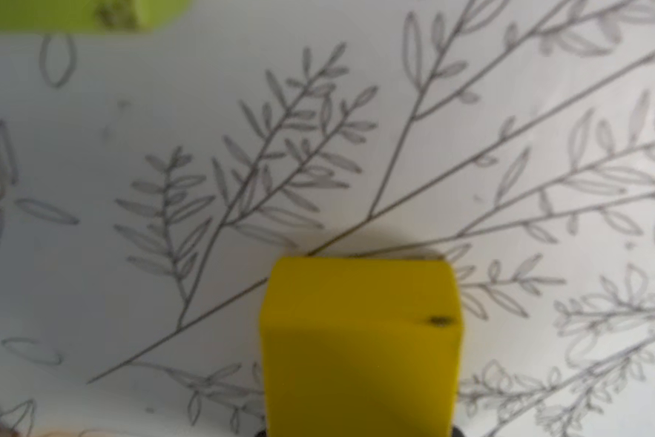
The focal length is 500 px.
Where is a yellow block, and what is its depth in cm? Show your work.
Pixel: (360, 323)
Edges: (266, 412), (451, 417)
Span in the image = sqrt((451 - 266)^2 + (417 - 412)^2) = 185 px
True span: about 2.7 cm
Distance from the camera = focal length * true span / span in the image = 500 * 2.7 / 185 = 7.3 cm
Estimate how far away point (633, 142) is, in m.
0.07
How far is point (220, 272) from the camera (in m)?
0.08
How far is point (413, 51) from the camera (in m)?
0.06
